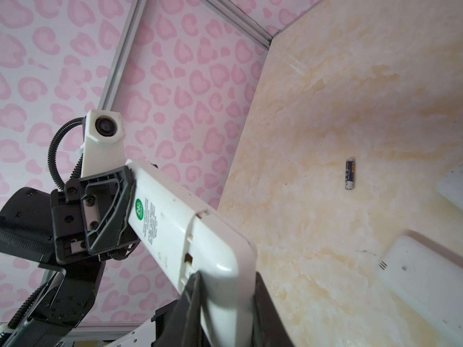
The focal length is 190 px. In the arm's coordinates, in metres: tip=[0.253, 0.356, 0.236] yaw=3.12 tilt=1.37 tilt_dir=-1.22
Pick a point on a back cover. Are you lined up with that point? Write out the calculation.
Back cover: at (217, 240)
Going straight down, the gripper lands at: (419, 308)
Error right in the picture ≈ 0.017 m (measured parallel to the ground, though from here the point appears left of the landing spot)
Error up in the picture ≈ 0.012 m
Picture right, in the arm's axes = (cos(yaw), sin(yaw)) = (cos(3.12), sin(3.12)) = (-1.000, 0.022)
Picture up, in the arm's axes = (-sin(yaw), cos(yaw)) = (-0.022, -1.000)
Move = error right · picture right + error up · picture up = 0.017 · (-1.000, 0.022) + 0.012 · (-0.022, -1.000) = (-0.017, -0.012) m
Target = tip + move = (0.253, 0.356) + (-0.017, -0.012) = (0.236, 0.344) m
Distance to move = √((-0.017)² + (-0.012)²) = 0.021 m
Lined up (within 0.02 m)? 0.021 ≥ 0.02, so no
